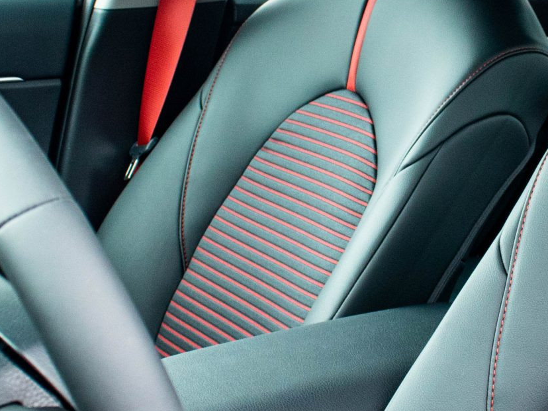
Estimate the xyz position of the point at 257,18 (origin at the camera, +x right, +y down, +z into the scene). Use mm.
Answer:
(-28, -346, 2152)

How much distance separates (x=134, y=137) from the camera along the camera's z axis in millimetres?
2395

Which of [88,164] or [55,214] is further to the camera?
[88,164]

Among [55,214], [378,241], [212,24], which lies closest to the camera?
[55,214]

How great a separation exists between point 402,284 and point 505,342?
0.55 meters

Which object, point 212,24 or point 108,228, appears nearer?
point 108,228

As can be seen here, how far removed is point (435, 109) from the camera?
174 cm

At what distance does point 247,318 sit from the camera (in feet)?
6.03

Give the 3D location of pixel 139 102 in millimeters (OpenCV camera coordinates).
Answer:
(-264, -206, 2382)

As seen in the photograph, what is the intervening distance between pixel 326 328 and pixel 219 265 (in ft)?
1.49

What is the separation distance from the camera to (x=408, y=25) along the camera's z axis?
6.17ft

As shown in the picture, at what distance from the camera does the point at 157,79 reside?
2367 millimetres

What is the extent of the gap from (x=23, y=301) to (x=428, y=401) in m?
0.68

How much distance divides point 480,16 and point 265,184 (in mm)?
452

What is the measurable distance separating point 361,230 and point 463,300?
0.47 meters

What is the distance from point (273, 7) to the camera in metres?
2.15

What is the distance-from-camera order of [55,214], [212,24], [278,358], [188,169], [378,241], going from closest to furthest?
1. [55,214]
2. [278,358]
3. [378,241]
4. [188,169]
5. [212,24]

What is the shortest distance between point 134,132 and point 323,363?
1117 millimetres

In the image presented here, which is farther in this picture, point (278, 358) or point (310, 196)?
point (310, 196)

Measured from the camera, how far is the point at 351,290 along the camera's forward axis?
166cm

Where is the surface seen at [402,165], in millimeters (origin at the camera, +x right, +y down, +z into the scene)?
(194, -61, 1723)

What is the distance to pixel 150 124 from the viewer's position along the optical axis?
2384 mm

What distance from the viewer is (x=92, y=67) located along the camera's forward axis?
90.4 inches
